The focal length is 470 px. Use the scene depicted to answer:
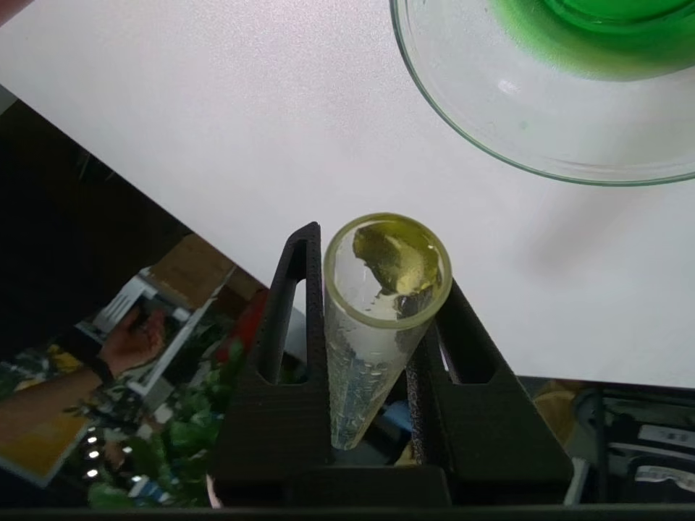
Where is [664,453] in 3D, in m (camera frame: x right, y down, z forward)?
(0.194, 0.119, 0.297)

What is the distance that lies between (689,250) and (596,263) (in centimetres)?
3.6

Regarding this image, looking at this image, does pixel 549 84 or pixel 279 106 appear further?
pixel 279 106

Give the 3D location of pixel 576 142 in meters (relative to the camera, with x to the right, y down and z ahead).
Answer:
(0.062, -0.032, 0.130)

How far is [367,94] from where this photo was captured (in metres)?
0.198

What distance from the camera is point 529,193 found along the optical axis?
0.648ft

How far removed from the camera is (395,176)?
233mm

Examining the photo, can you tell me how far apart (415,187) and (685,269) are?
115 millimetres

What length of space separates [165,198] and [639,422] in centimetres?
41.4

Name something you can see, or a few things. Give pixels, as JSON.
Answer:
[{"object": "slim clear test tube", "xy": [368, 361]}, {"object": "beaker", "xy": [512, 101]}]

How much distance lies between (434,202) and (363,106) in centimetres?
6.0

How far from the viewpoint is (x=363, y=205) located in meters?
0.269

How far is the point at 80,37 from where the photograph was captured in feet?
0.903

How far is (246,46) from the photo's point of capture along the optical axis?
0.690 feet

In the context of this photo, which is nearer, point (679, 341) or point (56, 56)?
point (679, 341)

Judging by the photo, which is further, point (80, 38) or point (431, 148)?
point (80, 38)

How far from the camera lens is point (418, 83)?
126 millimetres

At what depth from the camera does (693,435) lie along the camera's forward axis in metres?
0.287
